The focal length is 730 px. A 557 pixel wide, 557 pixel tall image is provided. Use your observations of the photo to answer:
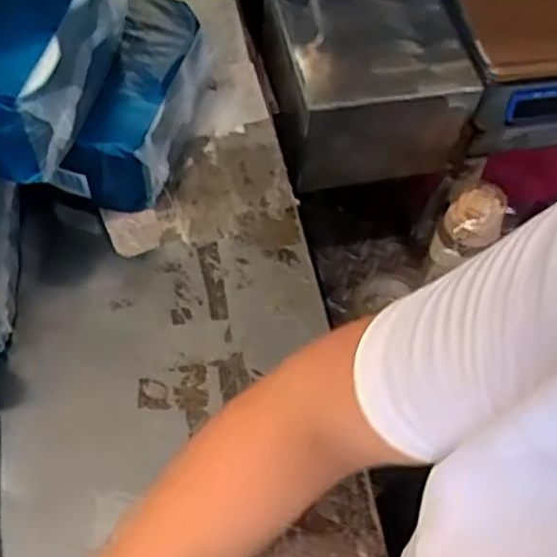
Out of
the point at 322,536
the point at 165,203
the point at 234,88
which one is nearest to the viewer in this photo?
the point at 322,536

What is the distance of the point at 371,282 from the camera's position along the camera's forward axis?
1.066 m

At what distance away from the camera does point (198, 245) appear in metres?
0.756

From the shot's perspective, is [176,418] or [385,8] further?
[385,8]

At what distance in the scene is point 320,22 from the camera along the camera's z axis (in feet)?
2.761

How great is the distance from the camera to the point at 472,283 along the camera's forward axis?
0.311 metres

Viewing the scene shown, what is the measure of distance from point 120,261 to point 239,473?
39.7 centimetres

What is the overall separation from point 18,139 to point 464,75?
1.614 ft

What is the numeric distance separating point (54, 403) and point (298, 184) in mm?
387

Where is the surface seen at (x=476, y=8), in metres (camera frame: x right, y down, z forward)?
(0.244, -0.333, 0.903)

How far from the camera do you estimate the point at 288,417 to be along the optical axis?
392mm

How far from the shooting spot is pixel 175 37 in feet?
2.494

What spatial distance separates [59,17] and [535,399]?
525 mm

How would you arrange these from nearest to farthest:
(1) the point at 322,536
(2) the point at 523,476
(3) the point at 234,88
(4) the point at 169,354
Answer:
(2) the point at 523,476 < (1) the point at 322,536 < (4) the point at 169,354 < (3) the point at 234,88

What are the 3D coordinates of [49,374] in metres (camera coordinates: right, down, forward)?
(-0.216, 0.090, 0.676)

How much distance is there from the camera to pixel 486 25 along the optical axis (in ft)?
3.023

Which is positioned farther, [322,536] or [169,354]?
[169,354]

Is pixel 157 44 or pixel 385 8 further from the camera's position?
pixel 385 8

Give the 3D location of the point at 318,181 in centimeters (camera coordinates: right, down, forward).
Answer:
(4.9, -11.8, 88.4)

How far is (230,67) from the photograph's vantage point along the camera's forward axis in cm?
86.2

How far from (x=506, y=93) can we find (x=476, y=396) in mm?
624

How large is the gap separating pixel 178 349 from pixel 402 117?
371 mm

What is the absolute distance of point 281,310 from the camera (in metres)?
0.722
